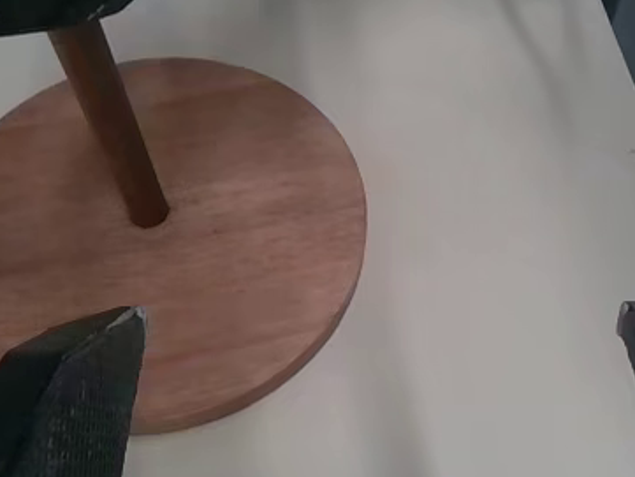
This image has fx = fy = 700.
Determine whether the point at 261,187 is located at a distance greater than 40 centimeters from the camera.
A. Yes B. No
B

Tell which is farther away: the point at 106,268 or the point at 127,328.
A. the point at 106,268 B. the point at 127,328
A

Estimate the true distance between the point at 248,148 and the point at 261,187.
1.7 centimeters

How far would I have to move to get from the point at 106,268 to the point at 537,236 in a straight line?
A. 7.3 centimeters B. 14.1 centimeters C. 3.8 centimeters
B

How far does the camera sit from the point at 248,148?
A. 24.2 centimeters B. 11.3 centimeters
A

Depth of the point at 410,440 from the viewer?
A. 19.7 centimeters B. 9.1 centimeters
A

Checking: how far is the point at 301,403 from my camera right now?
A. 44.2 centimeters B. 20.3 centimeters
B

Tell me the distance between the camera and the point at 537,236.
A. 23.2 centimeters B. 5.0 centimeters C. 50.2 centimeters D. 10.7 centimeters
A

